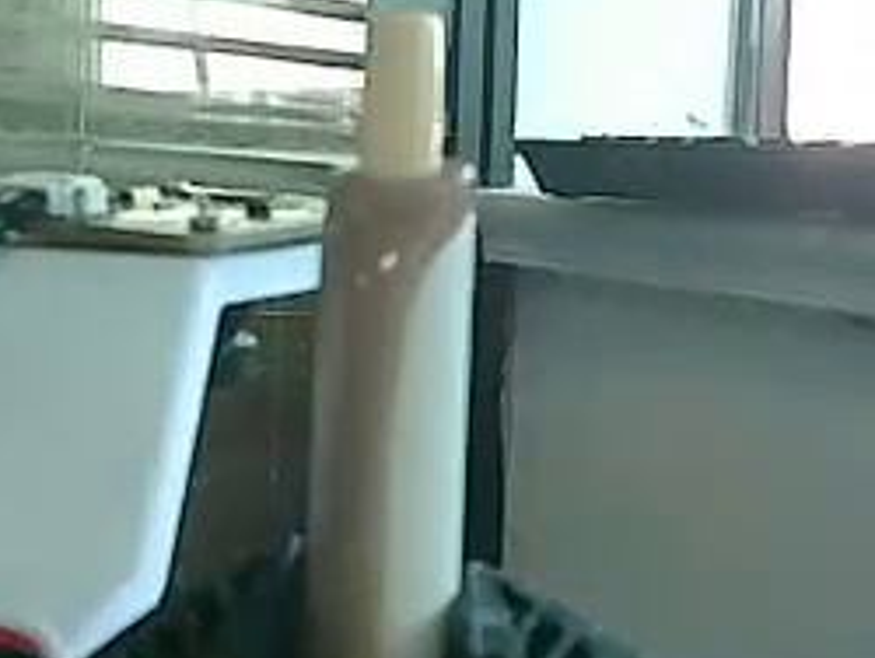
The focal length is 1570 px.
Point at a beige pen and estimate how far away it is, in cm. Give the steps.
Pixel: (400, 222)
Edge pixels: (311, 568), (461, 574)
Span in the image = √((461 - 311)² + (574 - 568)²) = 150 px
True span ≈ 1.2 cm
Depth = focal length × true span / span in the image = 1570 × 1.2 / 150 = 12.6 cm
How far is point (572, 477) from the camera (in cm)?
67.7
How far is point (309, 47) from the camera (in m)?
0.69
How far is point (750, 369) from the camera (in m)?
0.58
